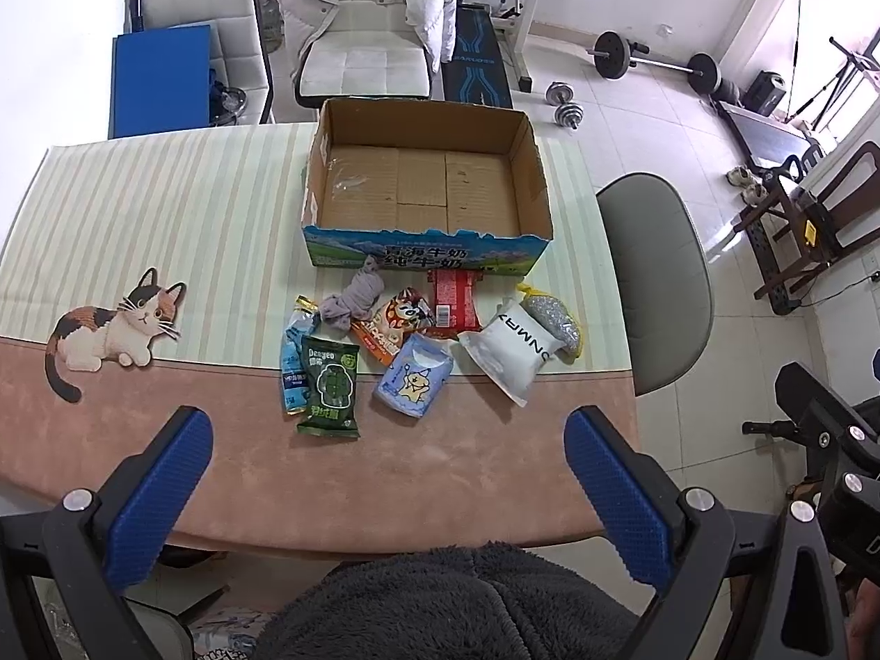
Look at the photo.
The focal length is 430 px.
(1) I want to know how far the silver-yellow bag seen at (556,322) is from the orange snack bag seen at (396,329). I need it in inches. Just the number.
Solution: 9.0
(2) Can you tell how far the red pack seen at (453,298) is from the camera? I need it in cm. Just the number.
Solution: 59.9
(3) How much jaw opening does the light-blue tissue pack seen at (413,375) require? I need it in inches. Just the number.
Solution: 2.9
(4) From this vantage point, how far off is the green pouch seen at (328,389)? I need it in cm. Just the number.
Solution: 53.5
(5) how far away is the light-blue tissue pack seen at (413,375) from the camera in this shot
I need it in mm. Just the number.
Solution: 551
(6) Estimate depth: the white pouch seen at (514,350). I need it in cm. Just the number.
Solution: 53.8
